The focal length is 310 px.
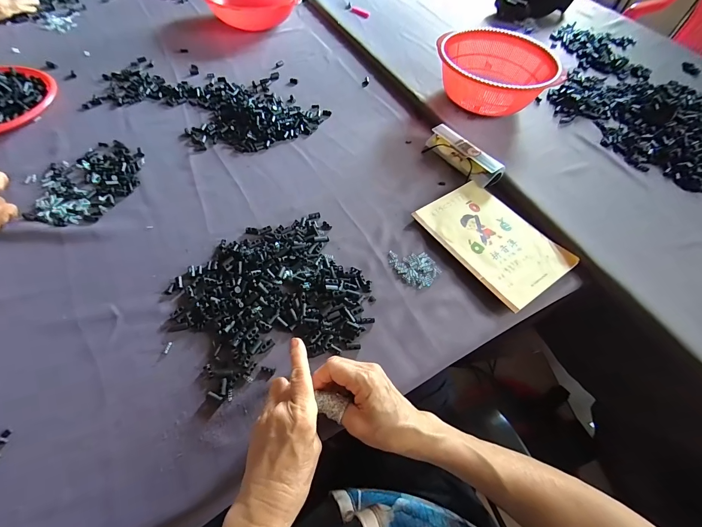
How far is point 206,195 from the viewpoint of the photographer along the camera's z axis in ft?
1.71

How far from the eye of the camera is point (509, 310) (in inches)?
16.56

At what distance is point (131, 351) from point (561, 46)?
3.992 feet

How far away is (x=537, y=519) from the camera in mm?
290

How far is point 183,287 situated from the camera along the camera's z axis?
42.4cm

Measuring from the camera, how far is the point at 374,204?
1.728 feet

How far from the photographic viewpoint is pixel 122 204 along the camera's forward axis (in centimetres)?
50.4

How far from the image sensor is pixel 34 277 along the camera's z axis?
42.9 cm

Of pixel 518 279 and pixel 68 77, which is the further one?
pixel 68 77

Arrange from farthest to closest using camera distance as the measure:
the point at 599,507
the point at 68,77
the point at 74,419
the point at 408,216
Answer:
the point at 68,77 → the point at 408,216 → the point at 74,419 → the point at 599,507

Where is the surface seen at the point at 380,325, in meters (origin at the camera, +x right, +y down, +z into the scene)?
(0.039, 0.081, 0.412)

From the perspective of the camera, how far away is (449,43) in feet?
2.27

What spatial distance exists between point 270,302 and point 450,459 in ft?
0.87

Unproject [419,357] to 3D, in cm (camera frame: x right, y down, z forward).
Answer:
(8.6, 11.7, 39.4)

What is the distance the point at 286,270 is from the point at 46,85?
68.7cm

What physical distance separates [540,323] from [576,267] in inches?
8.04

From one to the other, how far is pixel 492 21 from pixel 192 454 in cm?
130.3

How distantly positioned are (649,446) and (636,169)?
479mm

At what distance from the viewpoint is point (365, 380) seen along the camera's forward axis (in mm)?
298

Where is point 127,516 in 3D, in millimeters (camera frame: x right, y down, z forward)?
(-209, 237, 294)

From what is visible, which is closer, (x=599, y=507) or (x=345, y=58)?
(x=599, y=507)

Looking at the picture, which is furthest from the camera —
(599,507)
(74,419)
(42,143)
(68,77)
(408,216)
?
(68,77)

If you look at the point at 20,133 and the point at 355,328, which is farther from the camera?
the point at 20,133
